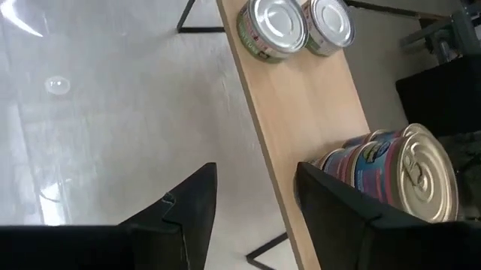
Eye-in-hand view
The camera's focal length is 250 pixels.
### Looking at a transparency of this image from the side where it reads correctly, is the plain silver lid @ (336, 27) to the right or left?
right

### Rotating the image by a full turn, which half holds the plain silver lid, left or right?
right

